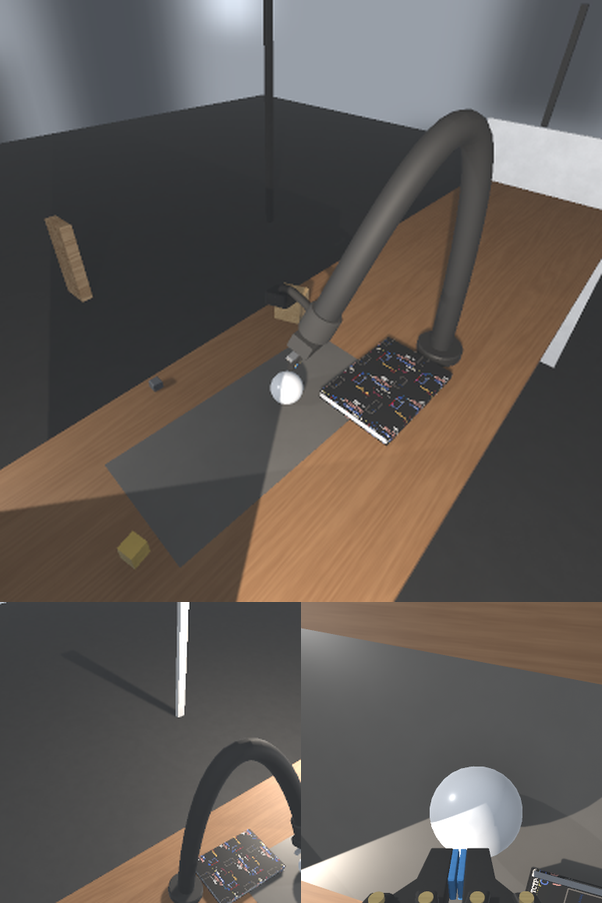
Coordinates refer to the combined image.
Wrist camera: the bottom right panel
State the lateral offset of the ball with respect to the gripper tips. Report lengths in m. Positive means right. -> 0.006
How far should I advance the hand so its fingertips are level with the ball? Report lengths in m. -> 0.028
